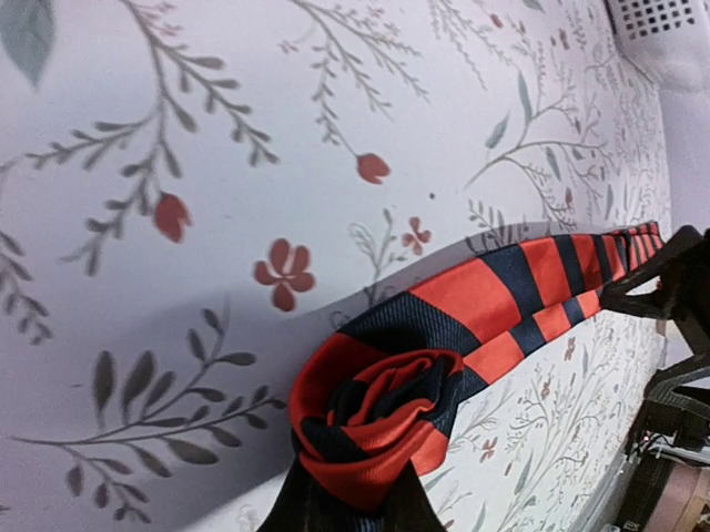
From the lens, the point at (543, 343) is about 16.8 centimeters away.
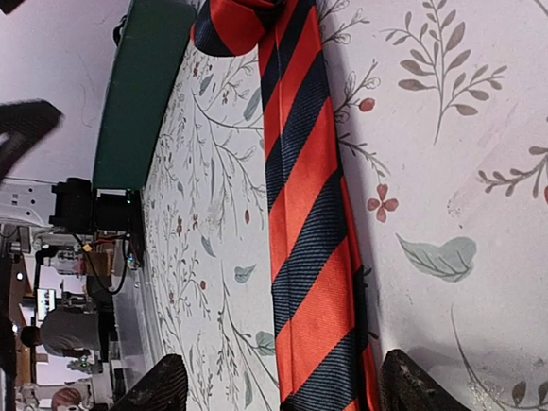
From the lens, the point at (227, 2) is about 13.5 centimeters away.
